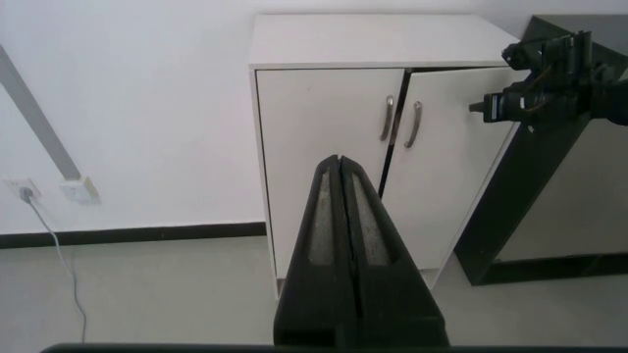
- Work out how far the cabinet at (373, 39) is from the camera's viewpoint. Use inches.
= 21.9
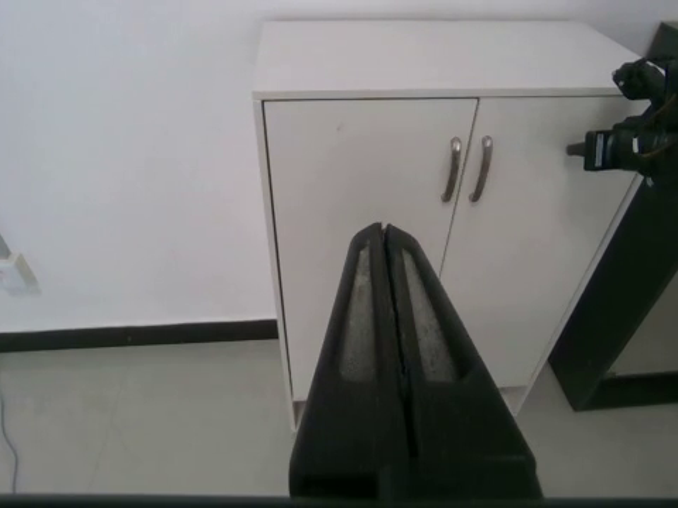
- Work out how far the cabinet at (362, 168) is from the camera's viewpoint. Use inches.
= 21.4
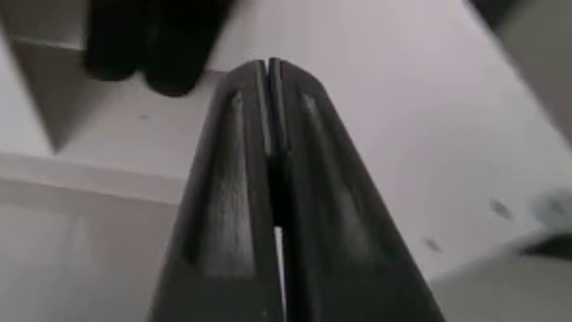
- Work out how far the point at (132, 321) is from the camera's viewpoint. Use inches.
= 42.7
